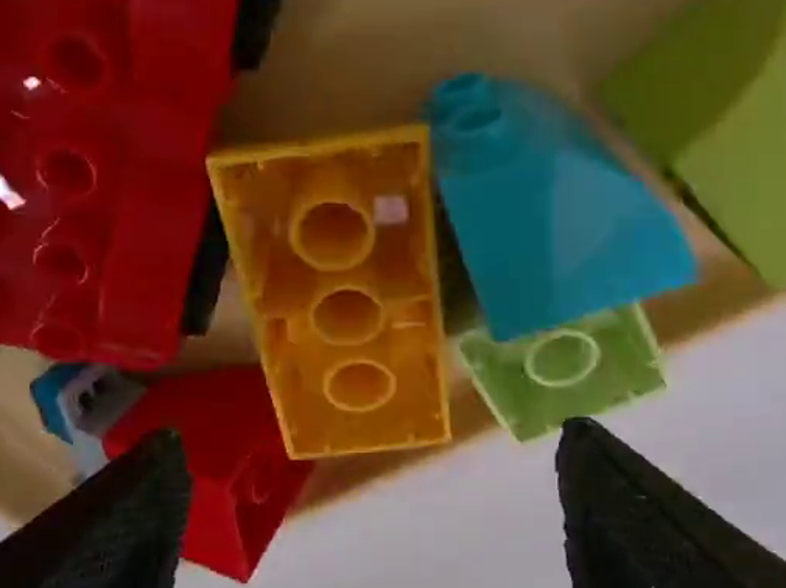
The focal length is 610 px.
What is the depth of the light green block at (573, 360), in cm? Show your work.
Physical span ≈ 3.4 cm
Edge pixels: (479, 392), (655, 333)
Apparent span = √((655 - 479)² + (392 - 333)²) = 186 px
Depth = focal length × physical span / apparent span = 610 × 3.4 / 186 = 11.2 cm
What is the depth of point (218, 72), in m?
0.08
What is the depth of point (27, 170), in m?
0.09
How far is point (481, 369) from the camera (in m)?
0.11
